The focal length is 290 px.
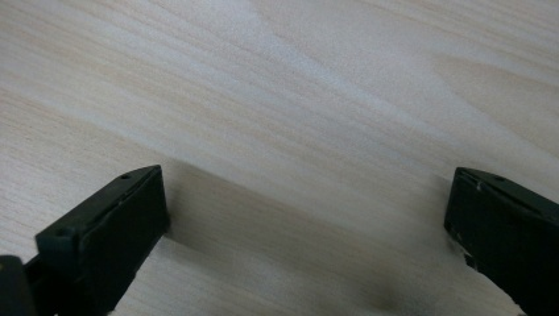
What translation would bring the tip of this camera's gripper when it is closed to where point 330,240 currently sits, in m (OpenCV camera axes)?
(0.009, 0.022, -0.014)

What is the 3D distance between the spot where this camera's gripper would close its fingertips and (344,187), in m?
0.020

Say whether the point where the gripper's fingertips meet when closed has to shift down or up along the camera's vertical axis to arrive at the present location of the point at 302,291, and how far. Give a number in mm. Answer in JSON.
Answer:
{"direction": "down", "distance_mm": 39}

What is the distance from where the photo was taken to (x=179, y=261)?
9.9 centimetres

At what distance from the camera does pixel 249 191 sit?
0.098 m

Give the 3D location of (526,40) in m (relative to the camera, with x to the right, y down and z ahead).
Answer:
(0.086, -0.041, 0.099)

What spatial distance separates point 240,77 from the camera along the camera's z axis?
3.92 inches

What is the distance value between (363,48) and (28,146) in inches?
4.80

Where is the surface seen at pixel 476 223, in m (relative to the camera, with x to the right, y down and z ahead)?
(0.051, 0.017, 0.074)

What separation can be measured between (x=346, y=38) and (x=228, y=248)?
83 mm

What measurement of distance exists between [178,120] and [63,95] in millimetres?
42

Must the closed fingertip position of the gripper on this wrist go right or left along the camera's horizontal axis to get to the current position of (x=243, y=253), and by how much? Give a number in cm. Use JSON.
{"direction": "left", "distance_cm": 2.1}

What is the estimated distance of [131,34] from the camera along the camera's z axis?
0.330ft

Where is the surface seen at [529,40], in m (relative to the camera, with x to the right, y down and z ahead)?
(0.087, -0.041, 0.099)

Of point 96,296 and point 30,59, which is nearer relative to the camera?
point 96,296

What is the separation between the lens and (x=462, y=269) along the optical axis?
0.319 feet

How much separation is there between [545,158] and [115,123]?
0.149 m

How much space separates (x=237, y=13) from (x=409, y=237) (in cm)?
9.8

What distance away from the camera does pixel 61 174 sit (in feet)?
0.325

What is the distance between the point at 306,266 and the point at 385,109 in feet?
0.198

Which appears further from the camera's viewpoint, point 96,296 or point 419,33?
point 419,33

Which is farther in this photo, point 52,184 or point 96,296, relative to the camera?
point 52,184

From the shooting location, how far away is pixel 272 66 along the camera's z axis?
100 mm

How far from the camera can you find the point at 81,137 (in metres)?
0.099

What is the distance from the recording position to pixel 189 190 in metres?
0.099
